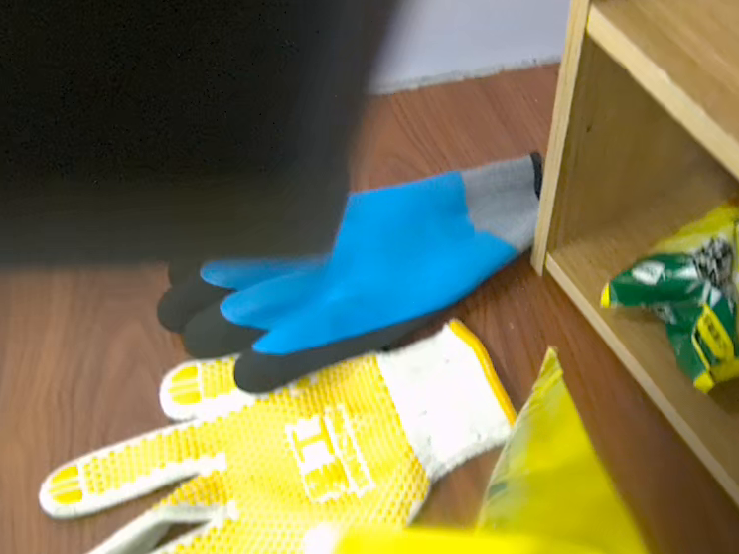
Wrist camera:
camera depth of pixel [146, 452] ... 14.7 inches
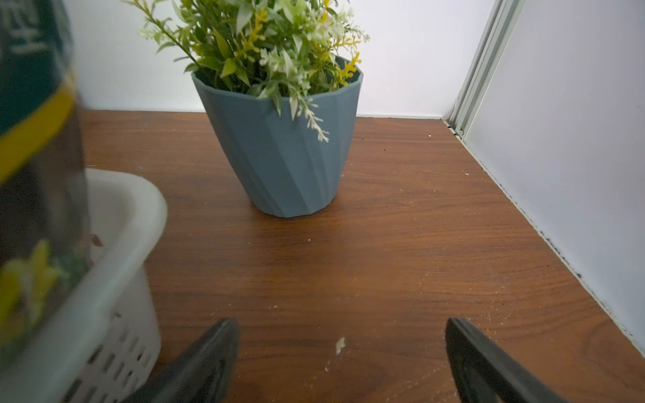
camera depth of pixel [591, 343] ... 6.9 inches
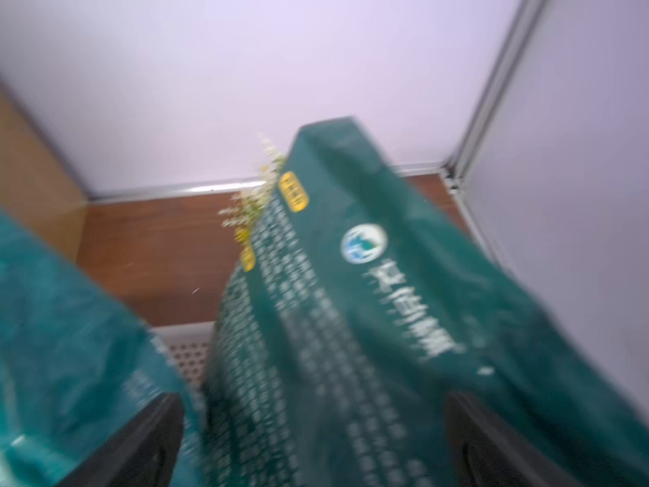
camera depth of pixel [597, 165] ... 14.9 inches
